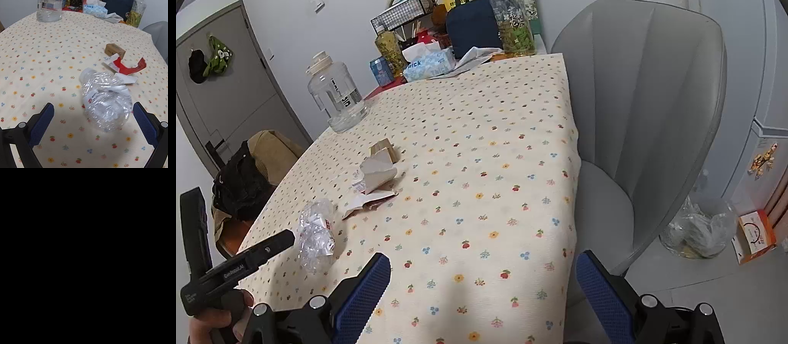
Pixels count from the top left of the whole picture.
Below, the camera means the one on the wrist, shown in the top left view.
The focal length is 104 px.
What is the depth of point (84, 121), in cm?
14.4
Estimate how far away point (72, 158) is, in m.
0.102
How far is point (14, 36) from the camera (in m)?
0.257
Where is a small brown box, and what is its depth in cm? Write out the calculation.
Position in the image: (115, 50)
Edge pixels: (105, 47), (125, 53)
Apparent size = √((125 − 105)² + (53 − 47)²) = 21 px
Actual size ≈ 5.4 cm
Distance = focal length × actual size ÷ apparent size = 104 × 5.4 ÷ 21 = 26.7 cm
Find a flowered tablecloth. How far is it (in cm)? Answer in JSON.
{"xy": [25, 71], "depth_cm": 17.9}
